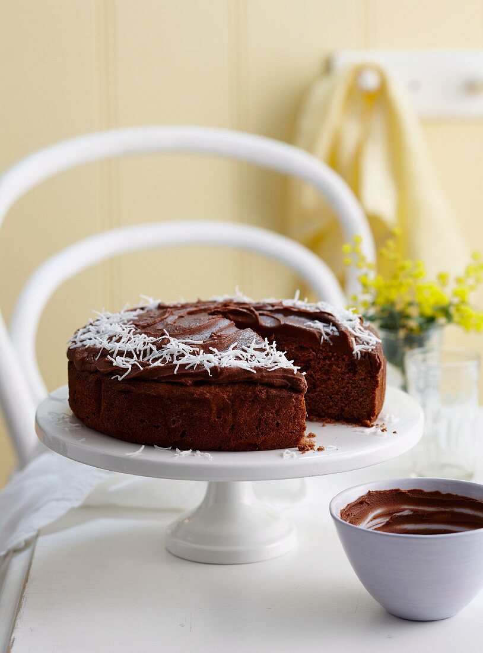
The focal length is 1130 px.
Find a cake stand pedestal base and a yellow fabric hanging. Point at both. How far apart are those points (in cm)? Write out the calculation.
Cake stand pedestal base: at (229, 528), depth ≈ 83.8 cm
Yellow fabric hanging: at (372, 172), depth ≈ 146.8 cm
Offset in the image plane ≈ 39.2 cm
Depth offset = 146.8 - 83.8 = 63.0 cm
Straight-line distance = √(offset in the image plane² + depth offset²) = √(39.2² + 63.0²) = 74.2 cm
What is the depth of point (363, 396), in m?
0.873
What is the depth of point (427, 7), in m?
1.557
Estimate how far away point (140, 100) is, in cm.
153.2
